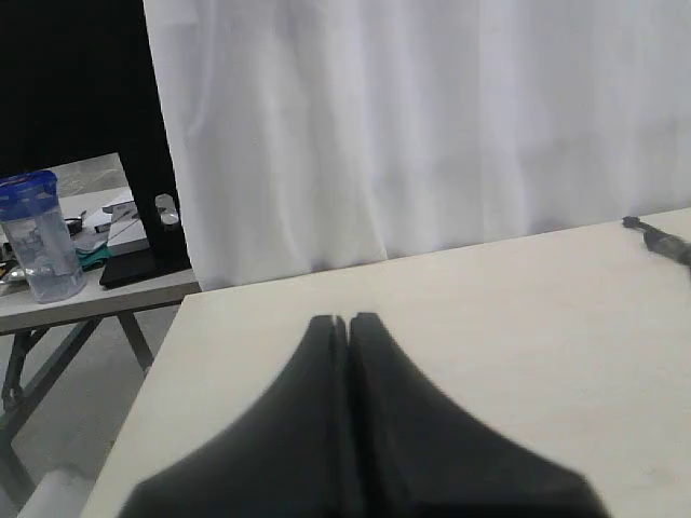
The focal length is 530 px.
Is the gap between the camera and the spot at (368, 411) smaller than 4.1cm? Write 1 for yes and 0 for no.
0
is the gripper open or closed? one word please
closed
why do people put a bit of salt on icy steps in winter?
salt lowers the freezing point of water, so it helps the ice melt.
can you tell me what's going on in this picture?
a dark gripper points out over a mostly empty pale table with a white curtain behind it and a cluttered side table on the left.
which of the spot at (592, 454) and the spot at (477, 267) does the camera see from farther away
spot at (477, 267)
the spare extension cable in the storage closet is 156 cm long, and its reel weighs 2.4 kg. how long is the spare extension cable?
156 cm
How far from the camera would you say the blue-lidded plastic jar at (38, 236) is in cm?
74.3
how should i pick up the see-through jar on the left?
grip it around the body rather than by the lid, in case the lid is loose.
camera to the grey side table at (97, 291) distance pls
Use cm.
76.5
